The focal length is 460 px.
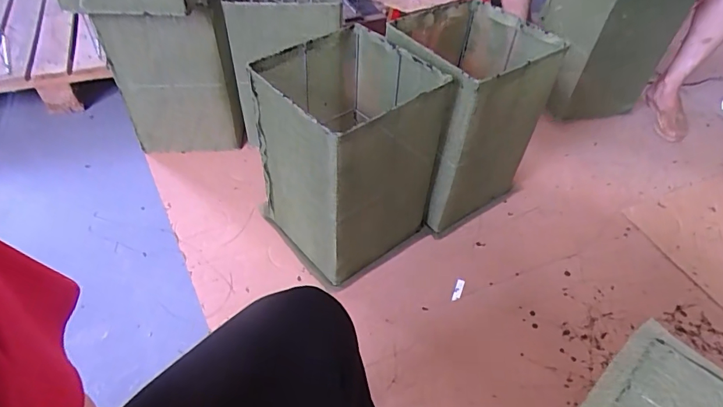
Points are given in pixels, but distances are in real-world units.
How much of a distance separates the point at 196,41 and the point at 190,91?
5.88 inches

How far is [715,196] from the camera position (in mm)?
1253

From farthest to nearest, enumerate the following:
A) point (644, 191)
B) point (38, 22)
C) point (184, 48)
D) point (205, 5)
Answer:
1. point (38, 22)
2. point (644, 191)
3. point (184, 48)
4. point (205, 5)

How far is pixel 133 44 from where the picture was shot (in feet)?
3.58

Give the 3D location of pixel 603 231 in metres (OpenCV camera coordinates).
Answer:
(0.608, 0.071, 1.155)

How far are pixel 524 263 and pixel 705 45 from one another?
96.3 cm

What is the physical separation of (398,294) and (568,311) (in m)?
0.36

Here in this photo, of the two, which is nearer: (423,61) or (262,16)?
(423,61)

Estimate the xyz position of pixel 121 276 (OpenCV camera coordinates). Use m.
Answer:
(-0.524, 0.159, 1.009)

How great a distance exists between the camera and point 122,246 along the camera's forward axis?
3.439ft

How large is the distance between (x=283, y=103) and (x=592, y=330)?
76.6 cm

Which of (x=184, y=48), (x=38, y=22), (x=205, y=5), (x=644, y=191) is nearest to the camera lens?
(x=205, y=5)

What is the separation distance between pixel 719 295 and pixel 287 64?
3.506 feet

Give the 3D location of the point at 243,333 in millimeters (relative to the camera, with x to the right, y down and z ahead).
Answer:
(-121, 133, 469)

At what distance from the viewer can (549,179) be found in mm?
1257

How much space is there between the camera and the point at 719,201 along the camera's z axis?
4.072ft

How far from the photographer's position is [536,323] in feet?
3.15

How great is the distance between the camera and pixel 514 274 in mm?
1037

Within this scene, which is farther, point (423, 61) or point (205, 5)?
point (205, 5)

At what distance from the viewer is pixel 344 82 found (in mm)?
1035

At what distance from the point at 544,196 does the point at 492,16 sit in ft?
1.57

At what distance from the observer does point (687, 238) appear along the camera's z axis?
3.740 ft
